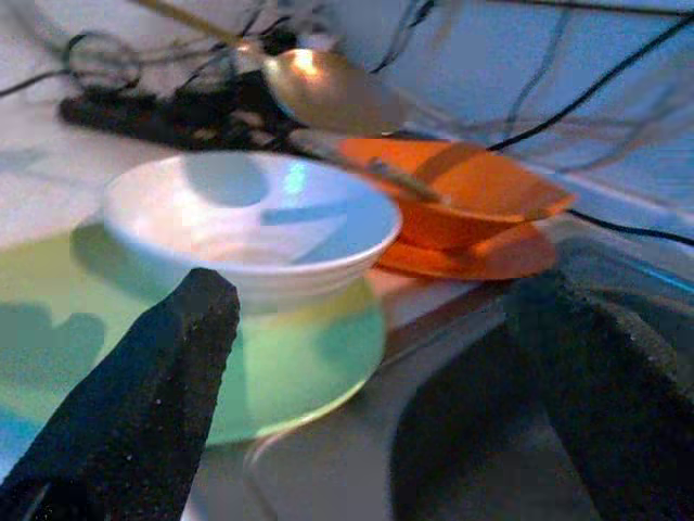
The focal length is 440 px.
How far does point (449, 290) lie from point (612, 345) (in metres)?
0.263

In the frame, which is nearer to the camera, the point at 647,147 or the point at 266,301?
the point at 266,301

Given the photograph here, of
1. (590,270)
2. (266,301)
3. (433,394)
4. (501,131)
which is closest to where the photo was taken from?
(266,301)

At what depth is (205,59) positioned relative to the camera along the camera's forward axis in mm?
731

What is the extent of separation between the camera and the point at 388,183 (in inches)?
12.40

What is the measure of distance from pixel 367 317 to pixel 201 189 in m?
0.144

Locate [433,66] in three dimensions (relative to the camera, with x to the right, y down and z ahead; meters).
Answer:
(0.115, -0.251, 0.581)

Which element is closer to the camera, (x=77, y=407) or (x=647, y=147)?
(x=77, y=407)

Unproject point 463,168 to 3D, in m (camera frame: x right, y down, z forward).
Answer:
(0.119, -0.089, 0.448)

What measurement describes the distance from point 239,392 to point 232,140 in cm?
37.8

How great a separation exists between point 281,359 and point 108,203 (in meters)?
0.122

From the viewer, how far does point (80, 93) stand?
2.019 ft

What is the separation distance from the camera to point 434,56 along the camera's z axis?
575 mm

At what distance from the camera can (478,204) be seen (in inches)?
16.49

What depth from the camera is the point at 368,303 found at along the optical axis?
28.4 cm

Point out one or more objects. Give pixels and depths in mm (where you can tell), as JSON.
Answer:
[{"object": "spoon", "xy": [324, 87]}, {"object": "orange plate", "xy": [477, 255], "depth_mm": 366}]

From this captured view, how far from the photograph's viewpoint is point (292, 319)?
26.3cm

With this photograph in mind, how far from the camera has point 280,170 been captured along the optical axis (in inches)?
12.39
